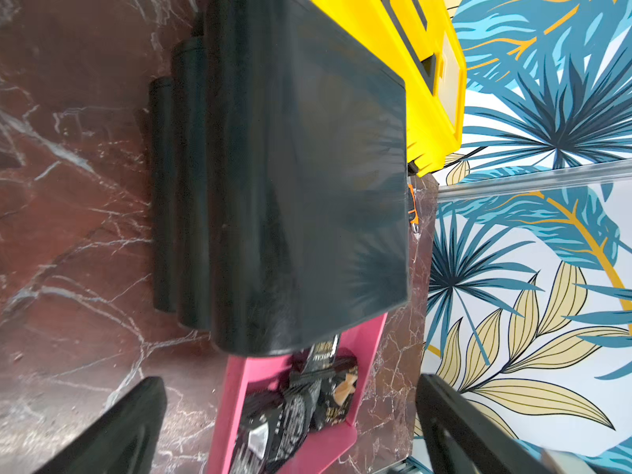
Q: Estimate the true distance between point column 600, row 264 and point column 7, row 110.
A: 98.0 centimeters
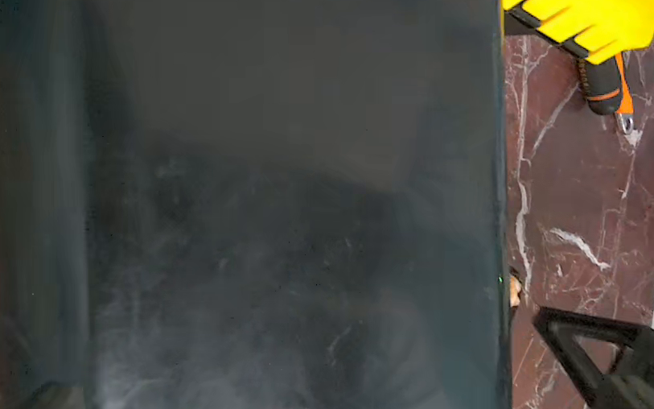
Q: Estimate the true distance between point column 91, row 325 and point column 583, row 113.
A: 56.8 centimeters
